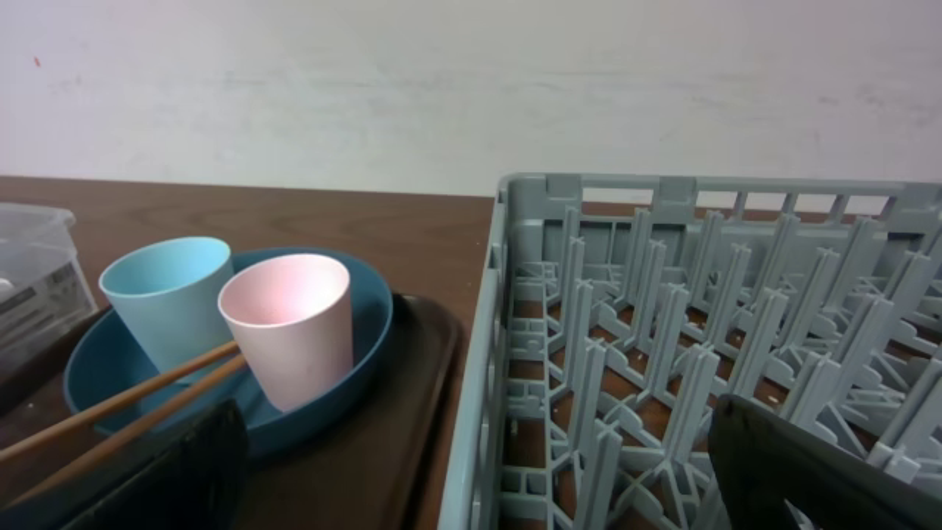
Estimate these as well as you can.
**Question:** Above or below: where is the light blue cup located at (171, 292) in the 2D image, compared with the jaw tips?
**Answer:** In the 2D image, the light blue cup located at (171, 292) is above the jaw tips.

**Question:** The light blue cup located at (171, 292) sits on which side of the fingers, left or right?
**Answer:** Hmm, left.

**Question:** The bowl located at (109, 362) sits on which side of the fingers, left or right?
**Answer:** Hmm, left.

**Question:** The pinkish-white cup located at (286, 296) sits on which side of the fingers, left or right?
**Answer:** Hmm, left.

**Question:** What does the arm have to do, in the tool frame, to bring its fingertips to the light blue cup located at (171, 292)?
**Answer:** The TCP reaches the light blue cup located at (171, 292) after a tool-frame translation of 174 mm to the left, 59 mm down and 172 mm forward.

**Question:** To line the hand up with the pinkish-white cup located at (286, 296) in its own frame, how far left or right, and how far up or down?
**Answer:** It's 119 mm to the left and 78 mm down.

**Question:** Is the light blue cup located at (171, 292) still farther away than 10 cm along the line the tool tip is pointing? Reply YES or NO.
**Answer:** YES

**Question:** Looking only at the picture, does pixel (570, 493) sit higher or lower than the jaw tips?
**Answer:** In the picture, pixel (570, 493) appears lower than the jaw tips.

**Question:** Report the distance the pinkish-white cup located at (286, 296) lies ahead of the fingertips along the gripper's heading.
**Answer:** Approximately 202 mm.

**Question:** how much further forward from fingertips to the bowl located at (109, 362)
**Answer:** 178 mm along the approach axis.

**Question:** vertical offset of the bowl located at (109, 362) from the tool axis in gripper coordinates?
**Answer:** The up/down move of the end effector in its own frame that lines it up with the bowl located at (109, 362) is 115 mm down.

